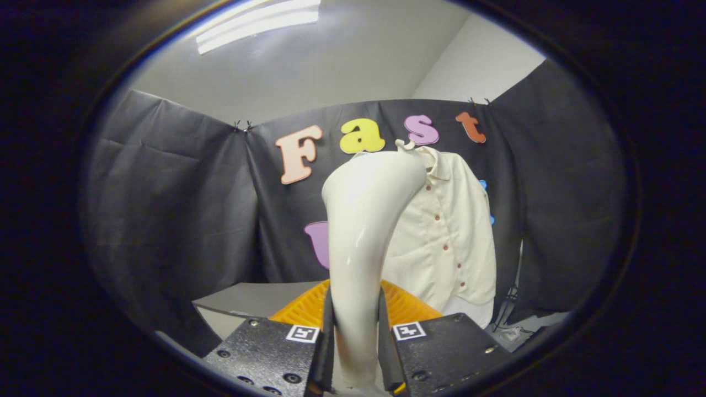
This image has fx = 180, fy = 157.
Depth estimate for the white garment steamer at column 362, row 231, please.
Answer:
The white garment steamer at column 362, row 231 sits about 0.112 m away.
I want to know how far the cream button-up shirt at column 447, row 231 is from the camera.
Answer:
Around 0.444 m.
How far away from the viewer does the spot at pixel column 439, row 177 sit?
Answer:
0.479 m, roughly.
how far away is the spot at pixel column 318, row 96 from the camera in this shot
Answer:
Approximately 1.619 m.
What's the z-distance of the spot at pixel column 482, row 192 from the camera?
Answer:
About 0.486 m.
Quick check: how far is the white garment steamer at column 362, row 231 from the spot at pixel column 482, row 192?
Answer:
Close to 0.556 m.
The spot at pixel column 390, row 248 closer than the spot at pixel column 376, row 298?
Answer:
no
Find the distance between the spot at pixel column 227, row 177 and the camera.
Answer:
Its depth is about 0.687 m.
